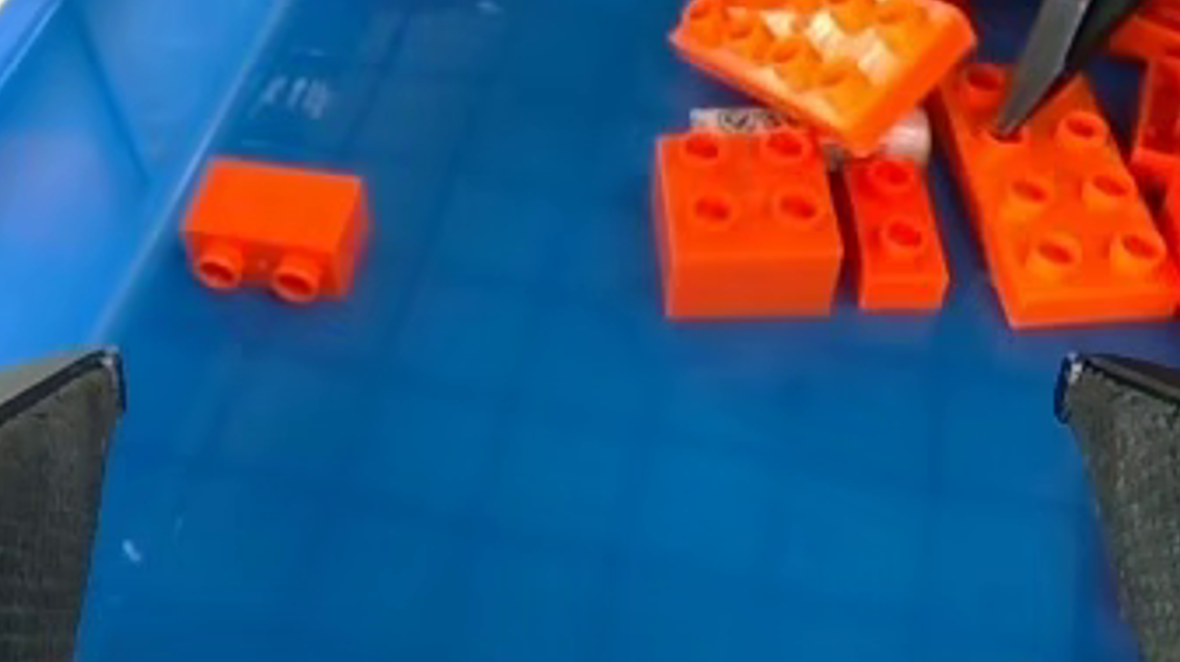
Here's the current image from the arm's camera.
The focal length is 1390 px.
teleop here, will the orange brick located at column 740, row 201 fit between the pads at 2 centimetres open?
No
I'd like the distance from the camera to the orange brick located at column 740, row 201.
0.244 metres
